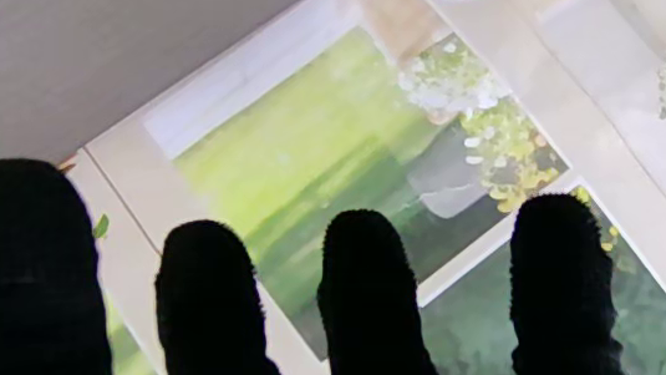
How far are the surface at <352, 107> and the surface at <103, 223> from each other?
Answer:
184 millimetres
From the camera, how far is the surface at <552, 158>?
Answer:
466 millimetres
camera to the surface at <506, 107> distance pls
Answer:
473 millimetres
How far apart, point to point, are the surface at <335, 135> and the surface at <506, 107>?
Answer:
121 millimetres
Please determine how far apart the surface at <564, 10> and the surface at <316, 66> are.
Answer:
186 millimetres
